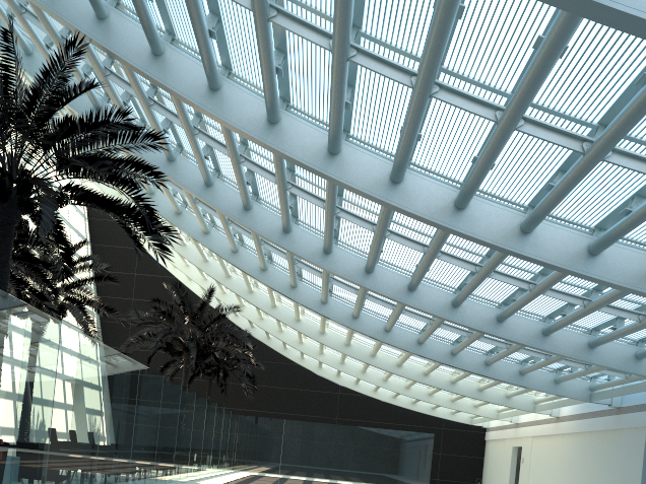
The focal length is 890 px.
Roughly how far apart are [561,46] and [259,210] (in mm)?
11534

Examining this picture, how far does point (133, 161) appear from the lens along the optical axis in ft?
46.3

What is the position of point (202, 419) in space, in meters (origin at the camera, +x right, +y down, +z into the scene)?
(-3.88, 5.64, 28.13)

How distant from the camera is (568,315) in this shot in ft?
54.8

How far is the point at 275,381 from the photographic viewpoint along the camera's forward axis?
42.8 m

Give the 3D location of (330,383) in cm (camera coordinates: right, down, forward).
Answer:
(41, 674, 4285)

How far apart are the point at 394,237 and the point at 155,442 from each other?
319 inches

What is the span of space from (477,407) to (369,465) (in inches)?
280

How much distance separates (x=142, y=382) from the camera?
1823 centimetres

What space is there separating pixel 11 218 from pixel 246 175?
217 inches

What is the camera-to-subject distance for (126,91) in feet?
59.3

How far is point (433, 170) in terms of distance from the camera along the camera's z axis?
1296 centimetres

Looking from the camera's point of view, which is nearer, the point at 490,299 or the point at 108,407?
the point at 108,407

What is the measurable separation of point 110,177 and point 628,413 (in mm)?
16171

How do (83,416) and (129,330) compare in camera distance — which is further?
(129,330)

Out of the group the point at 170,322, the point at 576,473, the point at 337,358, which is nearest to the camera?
the point at 576,473

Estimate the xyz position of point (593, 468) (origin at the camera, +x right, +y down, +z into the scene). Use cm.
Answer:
(795, 655, 2572)

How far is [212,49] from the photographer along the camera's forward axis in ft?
39.7

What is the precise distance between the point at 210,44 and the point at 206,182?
717 centimetres

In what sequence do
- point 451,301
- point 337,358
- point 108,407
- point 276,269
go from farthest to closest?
point 337,358
point 276,269
point 451,301
point 108,407

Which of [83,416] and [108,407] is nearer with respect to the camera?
[83,416]

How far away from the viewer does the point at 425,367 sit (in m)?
30.4

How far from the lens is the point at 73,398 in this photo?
1311 cm
